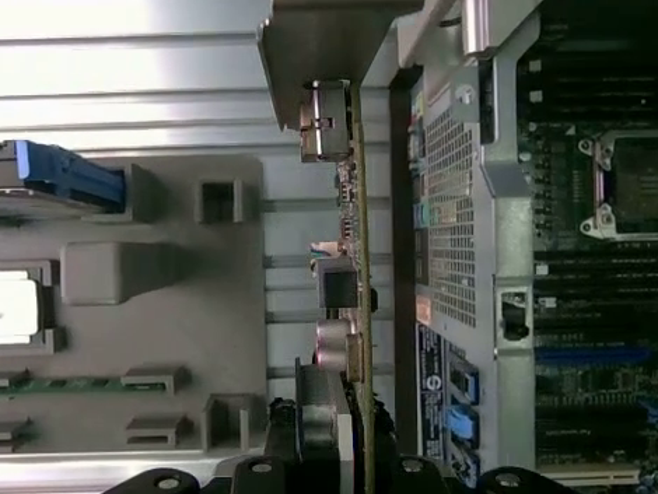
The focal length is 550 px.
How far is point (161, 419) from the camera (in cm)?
38.1
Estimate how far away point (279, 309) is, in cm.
39.3
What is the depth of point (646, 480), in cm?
37.2
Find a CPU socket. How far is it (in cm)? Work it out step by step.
Pixel: (655, 182)
Opposite edges: (649, 131), (651, 240)
Apparent size = sqrt((651 - 649)^2 + (240 - 131)^2) = 109 px
Real size: about 7.4 cm
Depth = focal length * real size / apparent size = 550 * 7.4 / 109 = 37.3 cm
